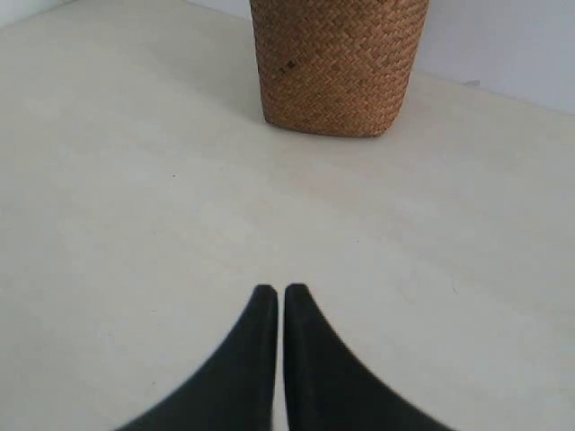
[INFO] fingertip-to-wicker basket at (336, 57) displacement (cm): 6.1 to the right, 4.4 up, 41.3 forward
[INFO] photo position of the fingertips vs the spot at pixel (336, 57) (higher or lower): lower
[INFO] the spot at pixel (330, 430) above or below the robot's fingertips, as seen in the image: below
